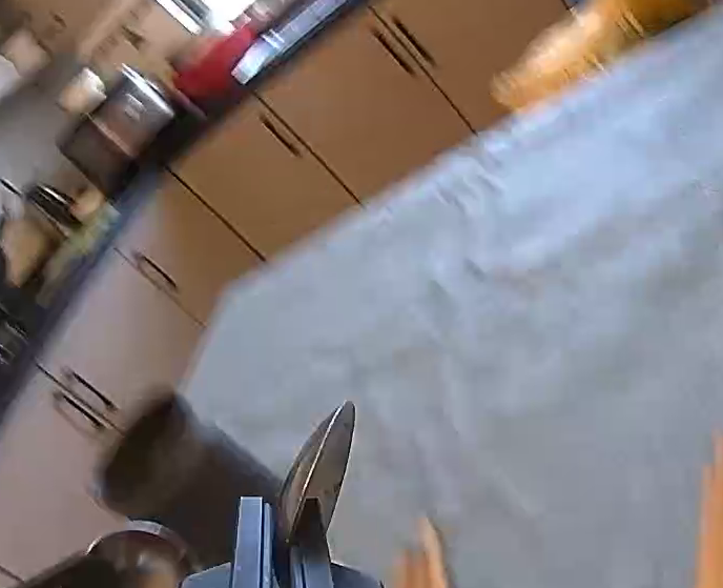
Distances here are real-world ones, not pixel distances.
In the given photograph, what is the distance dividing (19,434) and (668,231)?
1.11 meters

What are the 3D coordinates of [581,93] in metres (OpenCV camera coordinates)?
(0.186, -0.167, 0.497)

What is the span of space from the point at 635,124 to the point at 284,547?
0.41 meters

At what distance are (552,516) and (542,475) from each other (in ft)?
0.08

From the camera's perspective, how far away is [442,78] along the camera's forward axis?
1.44 m

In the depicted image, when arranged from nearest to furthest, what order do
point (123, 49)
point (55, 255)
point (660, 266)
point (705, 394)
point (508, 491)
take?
point (705, 394), point (508, 491), point (660, 266), point (55, 255), point (123, 49)

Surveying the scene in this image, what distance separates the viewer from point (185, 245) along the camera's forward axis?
5.332 feet

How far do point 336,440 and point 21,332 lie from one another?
1.33 m

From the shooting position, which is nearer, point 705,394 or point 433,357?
point 705,394

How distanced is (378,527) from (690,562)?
17.0cm

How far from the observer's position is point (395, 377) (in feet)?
1.35

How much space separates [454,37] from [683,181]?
113.6 cm

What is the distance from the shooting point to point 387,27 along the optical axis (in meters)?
1.37

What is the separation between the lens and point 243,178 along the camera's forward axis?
66.29 inches

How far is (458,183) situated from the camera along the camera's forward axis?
530 mm

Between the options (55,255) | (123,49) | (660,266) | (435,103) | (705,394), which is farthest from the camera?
(123,49)

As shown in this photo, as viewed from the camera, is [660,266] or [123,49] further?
[123,49]

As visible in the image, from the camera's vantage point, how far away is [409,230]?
1.741 ft

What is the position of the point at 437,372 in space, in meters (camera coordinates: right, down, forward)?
(0.046, 0.047, 0.384)

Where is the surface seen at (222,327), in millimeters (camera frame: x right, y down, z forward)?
(-142, 34, 650)

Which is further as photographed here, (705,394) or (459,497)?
(459,497)

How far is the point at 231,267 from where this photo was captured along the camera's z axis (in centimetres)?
174.1

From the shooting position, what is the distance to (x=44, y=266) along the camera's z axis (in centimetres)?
164.3
